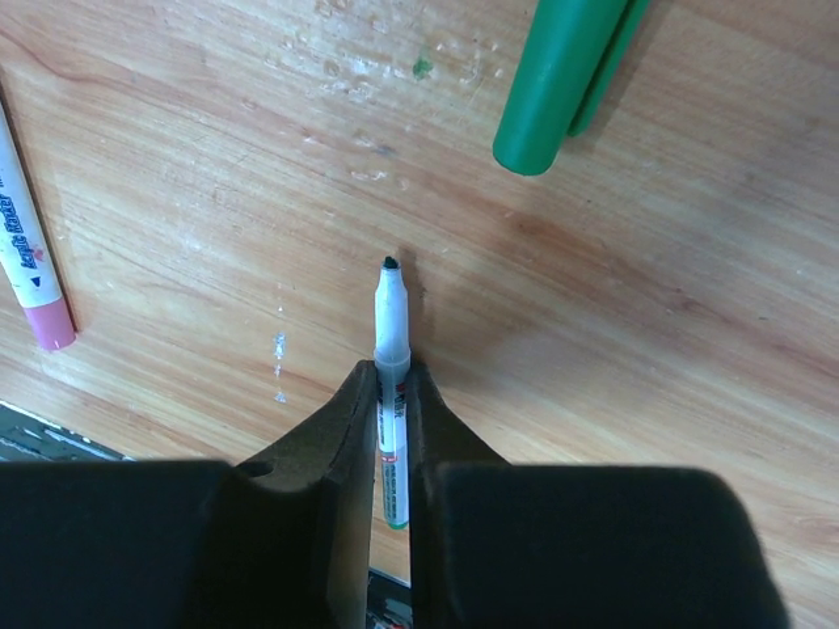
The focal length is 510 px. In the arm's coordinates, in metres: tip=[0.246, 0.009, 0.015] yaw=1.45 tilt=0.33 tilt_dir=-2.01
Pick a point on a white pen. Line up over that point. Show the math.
White pen: at (391, 354)
Where the gripper would land: (398, 367)
Offset right in the image ≈ 0.001 m
Offset up in the image ≈ 0.016 m
Image right, in the arm's axes = (cos(yaw), sin(yaw)) = (cos(1.45), sin(1.45)) = (0.121, 0.993)
Image up, in the arm's axes = (-sin(yaw), cos(yaw)) = (-0.993, 0.121)
Move = offset right * image right + offset up * image up = 0.001 * (0.121, 0.993) + 0.016 * (-0.993, 0.121) = (-0.016, 0.003) m
Goal = tip + move = (0.246, 0.009) + (-0.016, 0.003) = (0.230, 0.012) m
Length of the move = sqrt((-0.016)^2 + 0.003^2) = 0.016 m
Lined up already (within 0.02 m)? 0.016 < 0.02, so yes
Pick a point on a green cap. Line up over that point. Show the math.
Green cap: at (578, 39)
Where the gripper would land: (398, 367)
Offset right in the image ≈ 0.033 m
Offset up in the image ≈ 0.097 m
Image right, in the arm's axes = (cos(yaw), sin(yaw)) = (cos(1.45), sin(1.45)) = (0.121, 0.993)
Image up, in the arm's axes = (-sin(yaw), cos(yaw)) = (-0.993, 0.121)
Move = offset right * image right + offset up * image up = 0.033 * (0.121, 0.993) + 0.097 * (-0.993, 0.121) = (-0.092, 0.045) m
Goal = tip + move = (0.246, 0.009) + (-0.092, 0.045) = (0.154, 0.054) m
Length of the move = sqrt((-0.092)^2 + 0.045^2) = 0.102 m
Lined up already (within 0.02 m)? 0.102 >= 0.02, so no
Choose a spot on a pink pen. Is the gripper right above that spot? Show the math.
Pink pen: at (24, 254)
Where the gripper would land: (398, 367)
Offset right in the image ≈ -0.123 m
Offset up in the image ≈ 0.019 m
Image right, in the arm's axes = (cos(yaw), sin(yaw)) = (cos(1.45), sin(1.45)) = (0.121, 0.993)
Image up, in the arm's axes = (-sin(yaw), cos(yaw)) = (-0.993, 0.121)
Move = offset right * image right + offset up * image up = -0.123 * (0.121, 0.993) + 0.019 * (-0.993, 0.121) = (-0.034, -0.120) m
Goal = tip + move = (0.246, 0.009) + (-0.034, -0.120) = (0.212, -0.111) m
Length of the move = sqrt((-0.034)^2 + (-0.120)^2) = 0.125 m
Lined up (within 0.02 m)? 0.125 >= 0.02, so no
